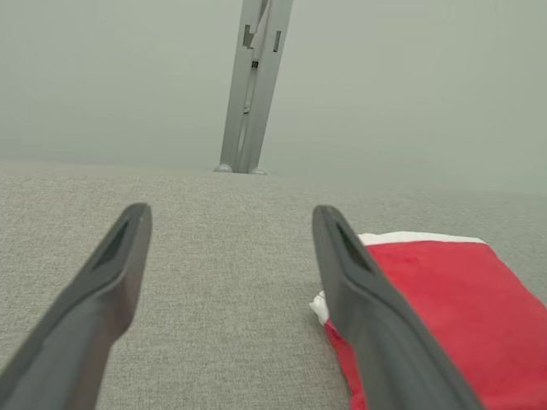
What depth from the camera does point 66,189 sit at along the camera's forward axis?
1.203 ft

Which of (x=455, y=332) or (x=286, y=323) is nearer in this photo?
(x=455, y=332)

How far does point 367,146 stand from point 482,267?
23.32 inches

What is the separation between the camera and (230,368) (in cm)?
23.9

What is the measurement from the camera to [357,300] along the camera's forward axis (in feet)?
0.273

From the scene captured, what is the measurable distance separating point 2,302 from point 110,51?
53.0cm

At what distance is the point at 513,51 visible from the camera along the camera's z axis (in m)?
0.827

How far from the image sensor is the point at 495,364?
0.232 metres

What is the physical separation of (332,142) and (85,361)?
796mm

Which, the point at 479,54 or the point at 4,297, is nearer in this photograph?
the point at 4,297

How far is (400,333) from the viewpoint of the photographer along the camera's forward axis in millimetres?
75

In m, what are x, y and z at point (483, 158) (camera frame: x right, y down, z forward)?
(0.458, -0.104, 0.945)

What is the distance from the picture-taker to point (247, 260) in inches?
12.80

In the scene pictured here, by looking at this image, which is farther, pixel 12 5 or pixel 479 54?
pixel 479 54

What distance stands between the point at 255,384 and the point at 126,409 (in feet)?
0.241

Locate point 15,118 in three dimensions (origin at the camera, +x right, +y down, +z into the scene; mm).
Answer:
(-457, -155, 653)

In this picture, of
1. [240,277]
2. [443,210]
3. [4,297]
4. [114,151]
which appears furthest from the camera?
[114,151]

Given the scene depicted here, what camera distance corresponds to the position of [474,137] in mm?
908

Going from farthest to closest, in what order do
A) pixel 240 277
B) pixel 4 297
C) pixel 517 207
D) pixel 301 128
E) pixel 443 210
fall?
1. pixel 301 128
2. pixel 517 207
3. pixel 443 210
4. pixel 240 277
5. pixel 4 297

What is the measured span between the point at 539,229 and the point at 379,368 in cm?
52.8

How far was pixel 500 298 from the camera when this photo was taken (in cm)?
27.1

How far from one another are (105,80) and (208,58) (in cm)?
18.6

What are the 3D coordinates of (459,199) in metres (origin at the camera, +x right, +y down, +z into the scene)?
(0.236, -0.008, 0.550)
